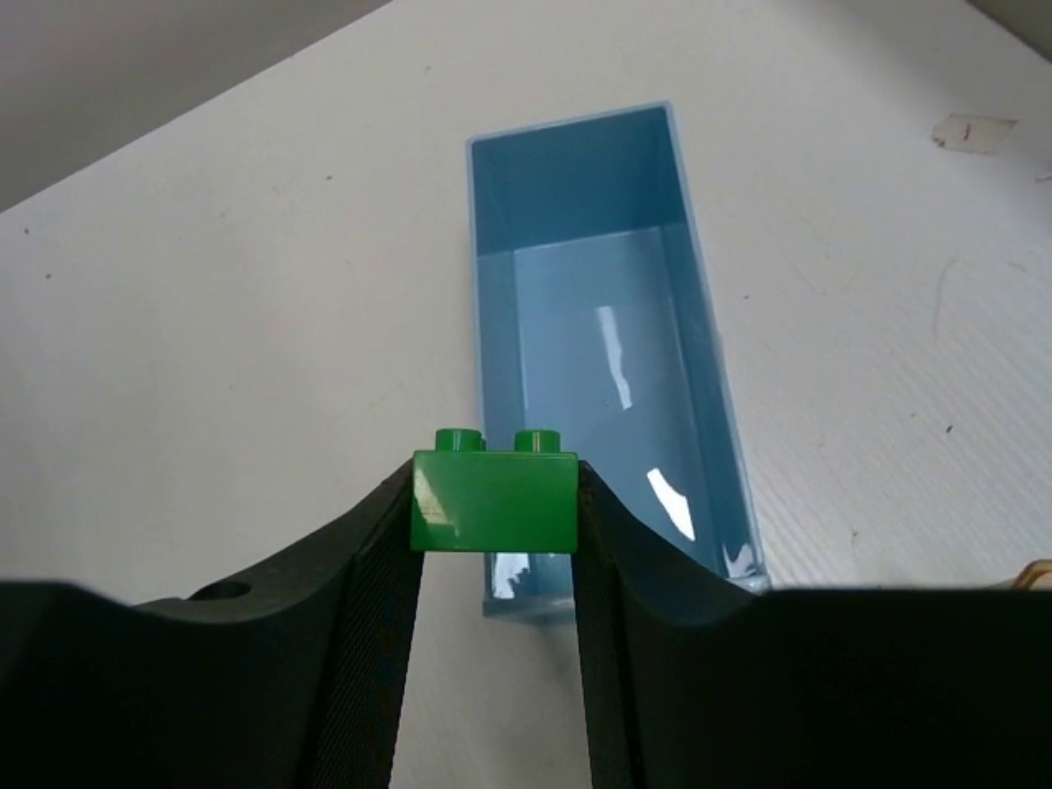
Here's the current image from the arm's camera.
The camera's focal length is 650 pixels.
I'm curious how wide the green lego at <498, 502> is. About 1.9 centimetres, judging by the image.
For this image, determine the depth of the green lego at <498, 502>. Looks like 12.5 centimetres.
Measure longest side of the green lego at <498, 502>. It comes to about 3.2 centimetres.
